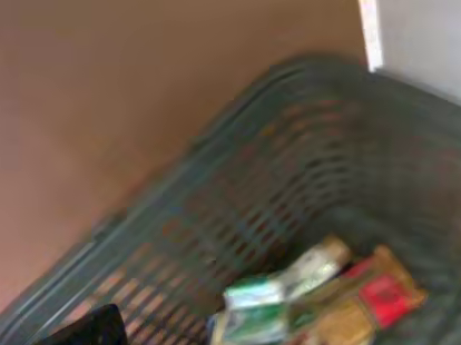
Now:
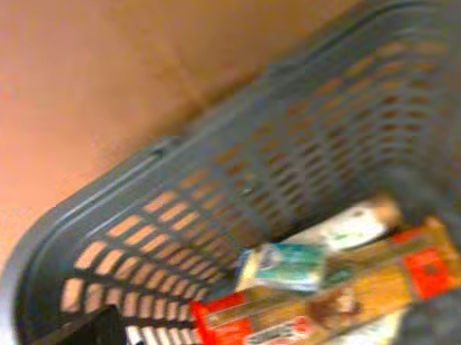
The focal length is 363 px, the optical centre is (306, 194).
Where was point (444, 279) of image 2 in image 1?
[400, 301]
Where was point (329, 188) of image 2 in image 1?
[279, 240]
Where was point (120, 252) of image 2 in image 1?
hidden
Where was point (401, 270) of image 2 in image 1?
[358, 302]
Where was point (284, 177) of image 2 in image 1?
[230, 237]
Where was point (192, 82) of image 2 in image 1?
[131, 171]
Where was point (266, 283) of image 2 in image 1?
[235, 342]
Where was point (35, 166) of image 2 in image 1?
out of view
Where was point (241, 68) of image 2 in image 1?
[174, 151]
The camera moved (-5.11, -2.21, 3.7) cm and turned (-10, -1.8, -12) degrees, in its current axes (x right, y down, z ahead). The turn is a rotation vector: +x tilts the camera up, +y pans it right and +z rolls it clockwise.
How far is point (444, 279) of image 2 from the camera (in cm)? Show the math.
In image 1: (400, 301)
Lens distortion: small
With the camera's turn undone = (400, 301) rotated by (10, 1.8, 12) degrees = (391, 253)
Disparity in x = 391 − 444 = -53 px
Pixels from centre = 391 − 306 = 85 px
Depth = (focal length × move right − pixels from centre × move ahead) / disparity = (363 × (-5.11) − 85 × 3.7) / (-53) = (-1854.93 − 314.5) / (-53) = -2169.43 / (-53) = 40.9 cm
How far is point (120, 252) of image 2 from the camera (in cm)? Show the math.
In image 1: hidden, so can't triangulate
Depth by eye ≈ 31.2 cm
